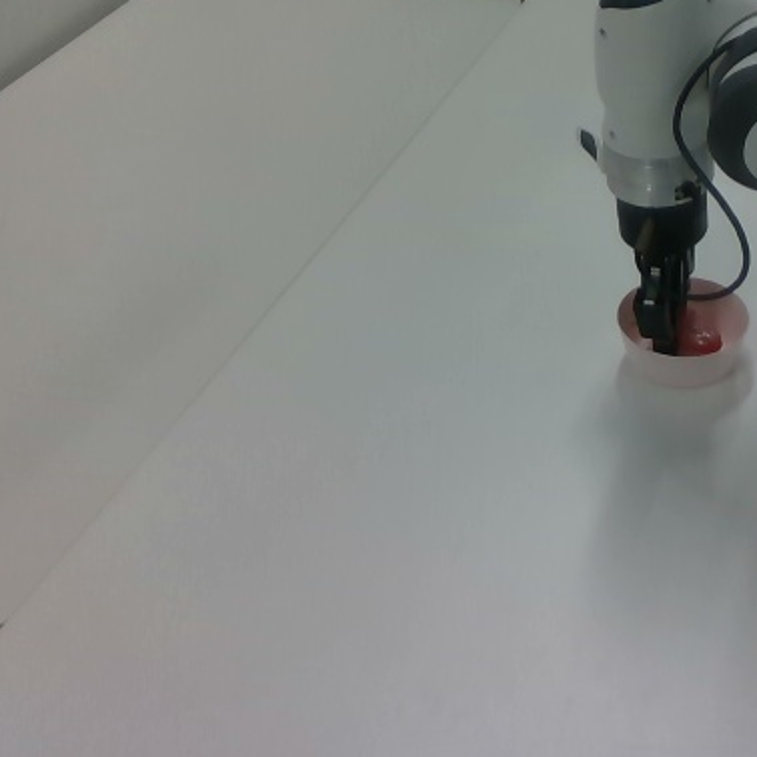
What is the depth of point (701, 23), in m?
0.871
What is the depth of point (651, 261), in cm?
100.0
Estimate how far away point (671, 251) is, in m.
0.992
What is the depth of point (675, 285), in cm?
103.0
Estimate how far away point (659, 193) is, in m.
0.946
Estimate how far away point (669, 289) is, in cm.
102.8
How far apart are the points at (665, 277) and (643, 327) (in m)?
0.050
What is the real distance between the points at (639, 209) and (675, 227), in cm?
3.2
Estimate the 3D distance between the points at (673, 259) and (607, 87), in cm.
18.5
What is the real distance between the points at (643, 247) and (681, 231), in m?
0.035
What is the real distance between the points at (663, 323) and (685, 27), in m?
0.261
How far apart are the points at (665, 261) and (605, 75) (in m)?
0.180
